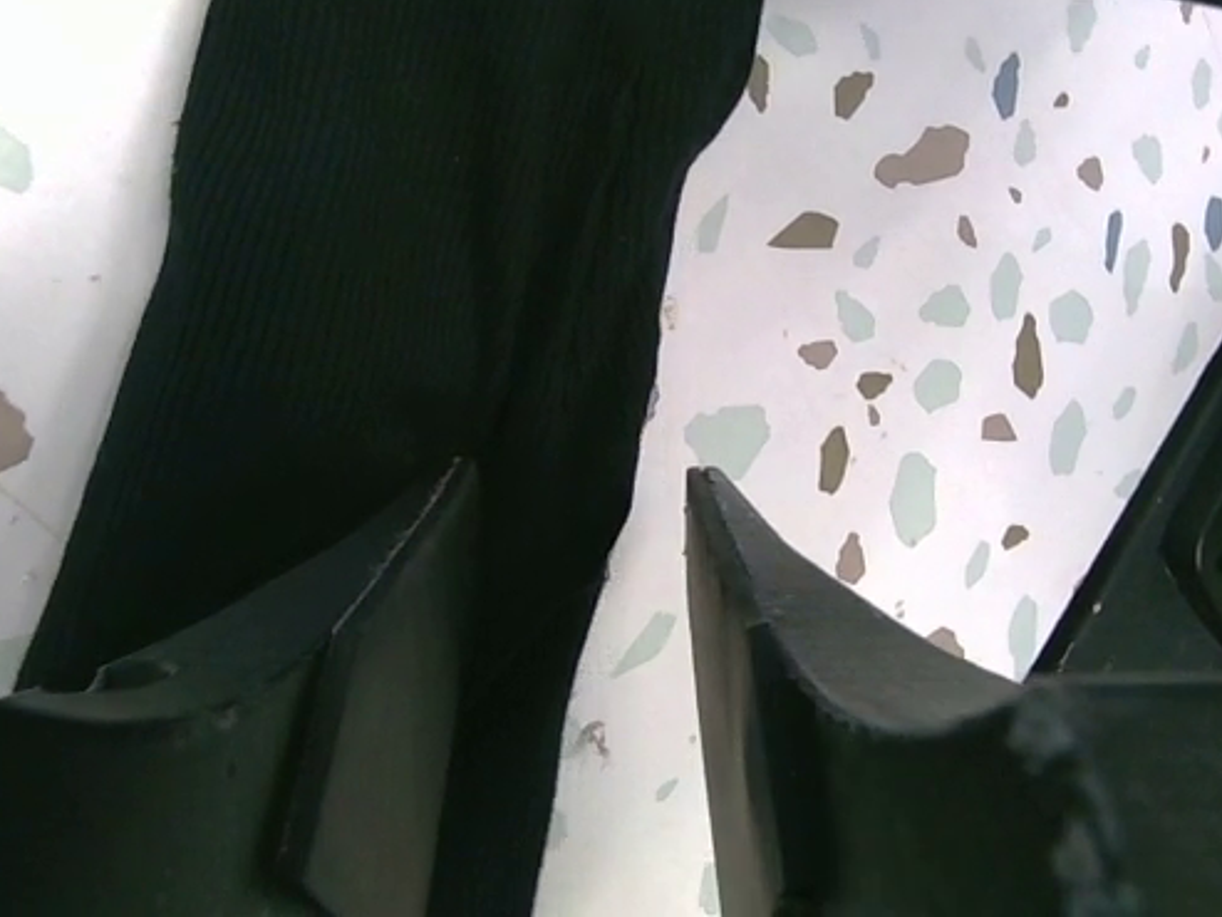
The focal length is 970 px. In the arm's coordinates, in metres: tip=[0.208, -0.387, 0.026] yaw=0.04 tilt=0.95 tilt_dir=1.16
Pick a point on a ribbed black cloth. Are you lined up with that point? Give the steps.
Ribbed black cloth: at (477, 48)
Going straight down, the gripper lands at: (540, 476)
Offset right in the picture ~ -0.013 m
Offset up in the picture ~ 0.068 m
Picture right, in the arm's axes = (cos(yaw), sin(yaw)) = (cos(0.04), sin(0.04)) = (0.999, 0.040)
Picture up, in the arm's axes = (-sin(yaw), cos(yaw)) = (-0.040, 0.999)
Move = offset right * picture right + offset up * picture up = -0.013 * (0.999, 0.040) + 0.068 * (-0.040, 0.999) = (-0.016, 0.067) m
Target = tip + move = (0.208, -0.387) + (-0.016, 0.067) = (0.192, -0.320) m
Distance to move = sqrt((-0.016)**2 + 0.067**2) = 0.069 m
Lined up (within 0.02 m)? 0.069 >= 0.02, so no
